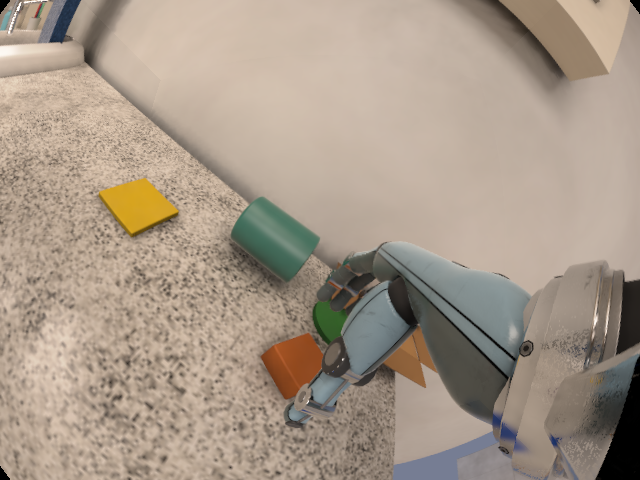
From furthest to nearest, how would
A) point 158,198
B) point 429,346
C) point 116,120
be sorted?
point 116,120
point 158,198
point 429,346

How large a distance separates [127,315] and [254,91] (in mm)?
391

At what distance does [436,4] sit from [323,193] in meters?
0.421

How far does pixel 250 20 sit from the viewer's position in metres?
0.294

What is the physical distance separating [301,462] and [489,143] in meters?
0.496

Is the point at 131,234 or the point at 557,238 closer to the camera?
the point at 131,234

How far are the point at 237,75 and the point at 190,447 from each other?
1.691 ft

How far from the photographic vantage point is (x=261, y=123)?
0.374m

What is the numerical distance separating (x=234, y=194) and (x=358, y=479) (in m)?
0.443

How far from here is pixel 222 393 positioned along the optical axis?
15.4cm

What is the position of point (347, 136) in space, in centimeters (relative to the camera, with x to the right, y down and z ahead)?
(4.5, -16.8, 35.7)

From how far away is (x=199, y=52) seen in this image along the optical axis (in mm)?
332

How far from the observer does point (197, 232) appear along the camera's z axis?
270mm

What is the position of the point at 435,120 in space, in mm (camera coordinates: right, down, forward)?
(186, -193, 316)

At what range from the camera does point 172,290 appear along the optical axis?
7.58 inches

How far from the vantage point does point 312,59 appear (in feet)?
1.033

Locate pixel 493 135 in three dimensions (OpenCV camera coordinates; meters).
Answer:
(0.295, -0.178, 0.298)

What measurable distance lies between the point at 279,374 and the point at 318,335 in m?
0.097

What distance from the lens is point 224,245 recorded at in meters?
0.287

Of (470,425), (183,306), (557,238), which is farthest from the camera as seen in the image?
(470,425)

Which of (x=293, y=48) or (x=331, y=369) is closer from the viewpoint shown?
(x=331, y=369)

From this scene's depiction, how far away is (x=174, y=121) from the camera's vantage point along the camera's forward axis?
400 mm

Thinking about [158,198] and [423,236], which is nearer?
[158,198]
